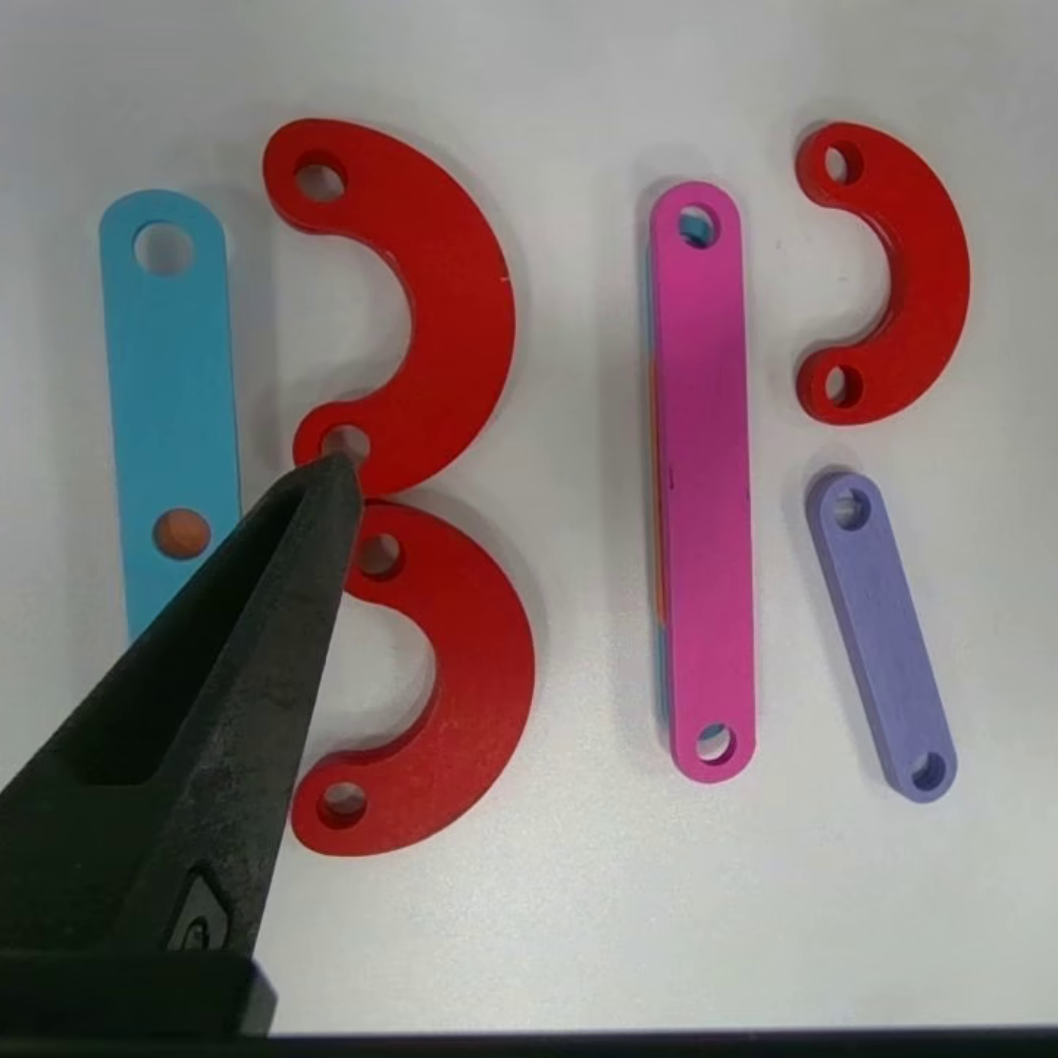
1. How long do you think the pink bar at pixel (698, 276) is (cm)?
Approx. 13.1cm.
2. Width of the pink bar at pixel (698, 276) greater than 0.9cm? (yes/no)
Yes.
